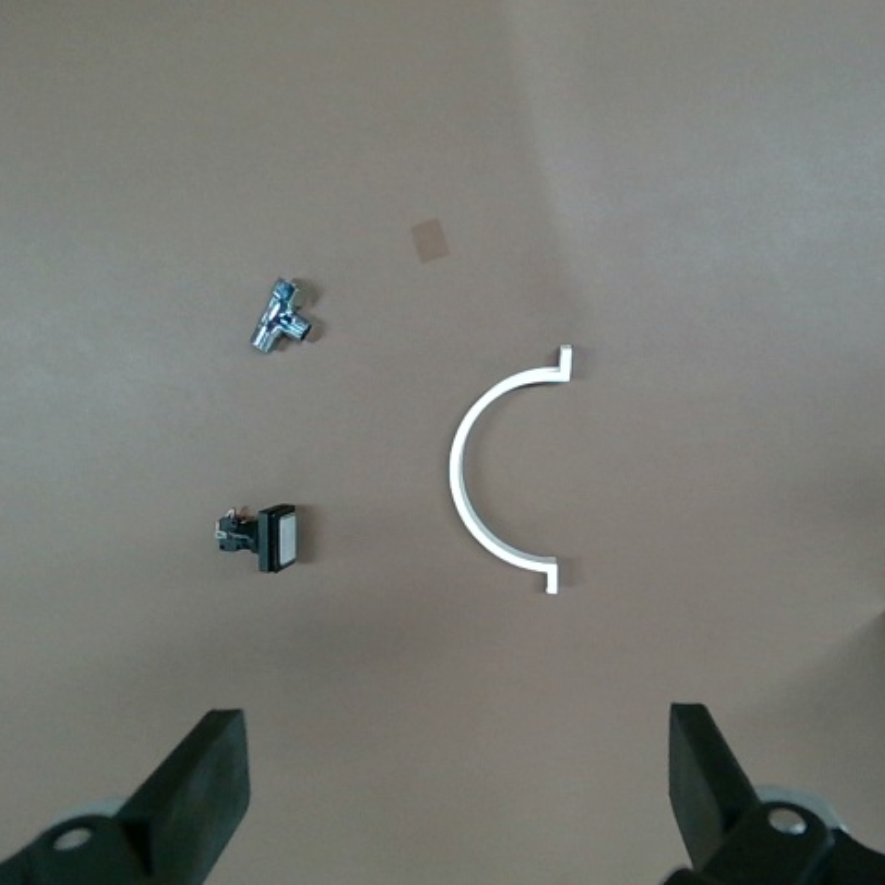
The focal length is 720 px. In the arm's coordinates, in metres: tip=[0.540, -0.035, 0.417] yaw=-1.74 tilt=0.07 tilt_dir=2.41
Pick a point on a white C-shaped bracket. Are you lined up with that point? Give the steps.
White C-shaped bracket: at (561, 373)
Spot straight below the gripper: (513, 450)
Offset right in the image ≈ 0.038 m
Offset up in the image ≈ 0.062 m
Image right, in the arm's axes = (cos(yaw), sin(yaw)) = (cos(-1.74), sin(-1.74)) = (-0.168, -0.986)
Image up, in the arm's axes = (-sin(yaw), cos(yaw)) = (0.986, -0.168)
Move = offset right × image right + offset up × image up = 0.038 × (-0.168, -0.986) + 0.062 × (0.986, -0.168) = (0.055, -0.048) m
New position = tip + move = (0.540, -0.035) + (0.055, -0.048) = (0.595, -0.083) m
Distance to move = √(0.055² + (-0.048)²) = 0.073 m
Lined up (within 0.02 m)? 0.073 ≥ 0.02, so no
